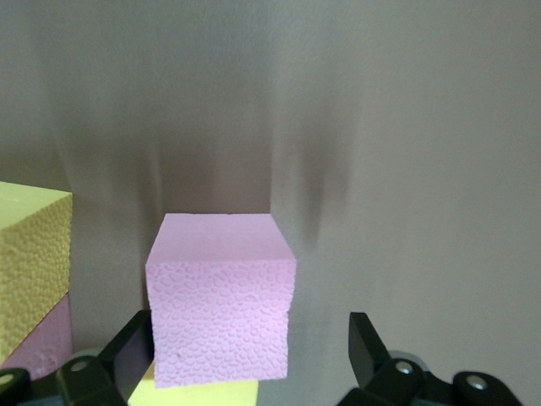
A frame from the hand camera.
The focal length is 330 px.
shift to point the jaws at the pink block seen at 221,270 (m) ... left: 0.01, up: 0.04
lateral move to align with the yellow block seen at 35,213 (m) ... left: 0.09
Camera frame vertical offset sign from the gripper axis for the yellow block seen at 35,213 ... up
